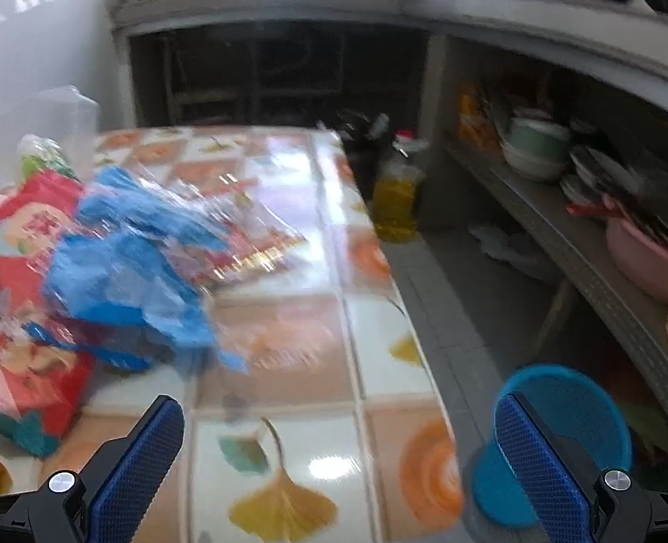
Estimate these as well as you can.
Query: checking depth order, the point at (624, 521) or the point at (373, 506) nearer the camera? Format: JSON
Result: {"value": "point at (624, 521)"}
Query: Which of these is closer to the viewer: the point at (254, 453) or the point at (376, 82)? Format: JSON
Result: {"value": "point at (254, 453)"}
Query: Please determine how far apart the point at (373, 506) and the point at (624, 521) are. Report lengths in centimetres. Format: JSON
Result: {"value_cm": 14.0}
Query: How far is the point at (264, 10) from where the picture was taken, in centimetres? Format: JSON
Result: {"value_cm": 97.1}
